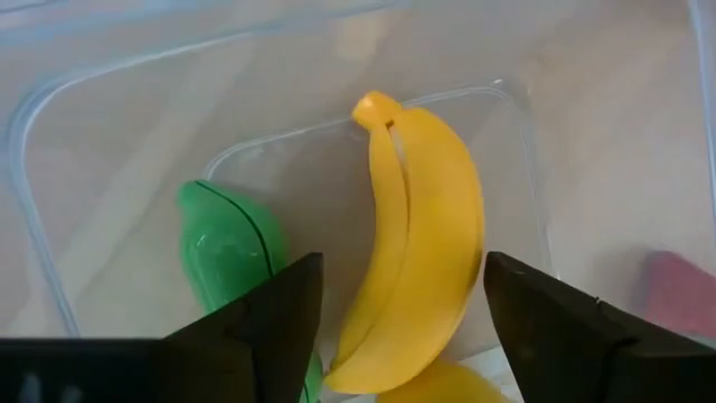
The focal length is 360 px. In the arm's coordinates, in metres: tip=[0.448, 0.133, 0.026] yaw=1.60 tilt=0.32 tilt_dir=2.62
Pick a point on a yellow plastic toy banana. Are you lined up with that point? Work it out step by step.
Yellow plastic toy banana: pixel (418, 235)
Where the gripper would land: (394, 268)
Error right in the image ~ 0.004 m
Error up in the image ~ 0.011 m
Image right, in the arm's axes = (cos(yaw), sin(yaw)) = (cos(1.60), sin(1.60)) = (-0.029, 1.000)
Image up, in the arm's axes = (-sin(yaw), cos(yaw)) = (-1.000, -0.029)
Move = error right * image right + error up * image up = 0.004 * (-0.029, 1.000) + 0.011 * (-1.000, -0.029) = (-0.011, 0.004) m
Target = tip + move = (0.448, 0.133) + (-0.011, 0.004) = (0.437, 0.137) m
Length of the move = sqrt((-0.011)**2 + 0.004**2) = 0.012 m
Lined up (within 0.02 m)? 0.012 < 0.02, so yes
